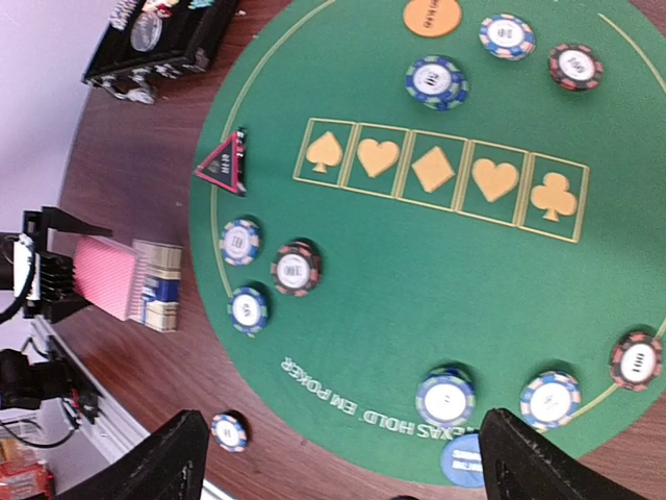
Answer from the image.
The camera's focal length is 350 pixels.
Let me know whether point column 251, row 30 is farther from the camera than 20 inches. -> Nope
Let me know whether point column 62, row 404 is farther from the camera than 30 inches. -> Nope
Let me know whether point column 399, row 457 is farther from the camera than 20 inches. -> Nope
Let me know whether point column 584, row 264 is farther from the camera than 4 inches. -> Yep
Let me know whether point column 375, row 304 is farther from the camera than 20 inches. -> Nope
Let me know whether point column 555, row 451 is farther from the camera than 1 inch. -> Yep
